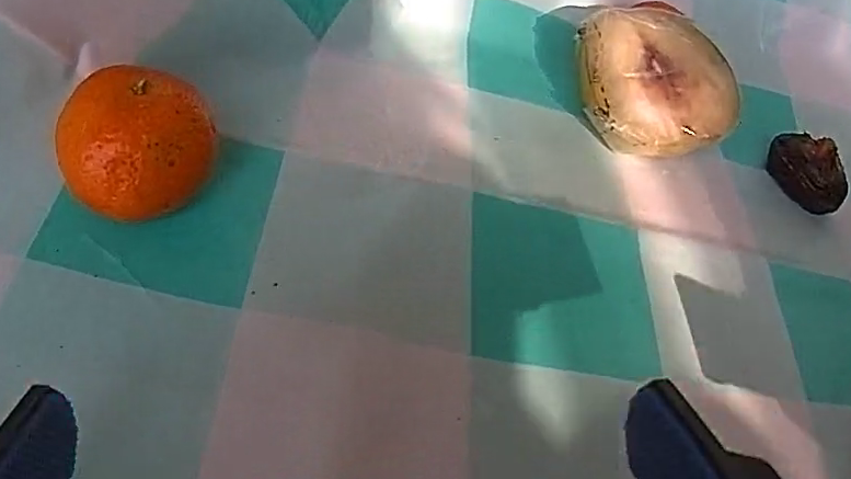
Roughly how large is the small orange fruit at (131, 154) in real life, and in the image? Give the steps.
Real span ≈ 3.8 cm
Endpoints: (116, 219), (153, 69)
Span in pixels = √((153 - 116)² + (219 - 69)²) = 154 px
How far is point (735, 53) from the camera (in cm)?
28.7
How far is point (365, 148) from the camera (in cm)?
20.4
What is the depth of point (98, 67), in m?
0.172
